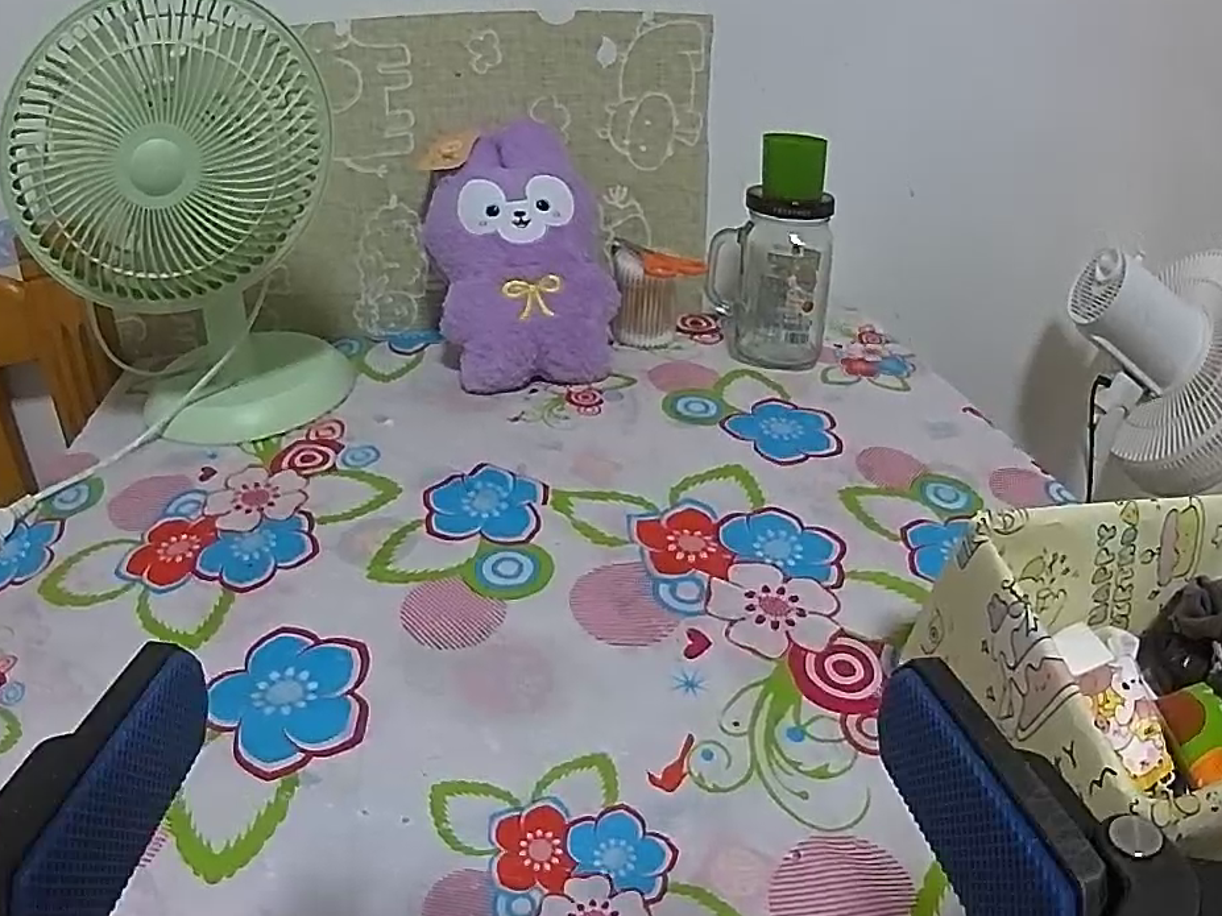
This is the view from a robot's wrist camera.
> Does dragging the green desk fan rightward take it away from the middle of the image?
no
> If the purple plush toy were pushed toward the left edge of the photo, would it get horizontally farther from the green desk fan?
no
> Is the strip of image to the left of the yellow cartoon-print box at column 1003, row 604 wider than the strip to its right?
yes
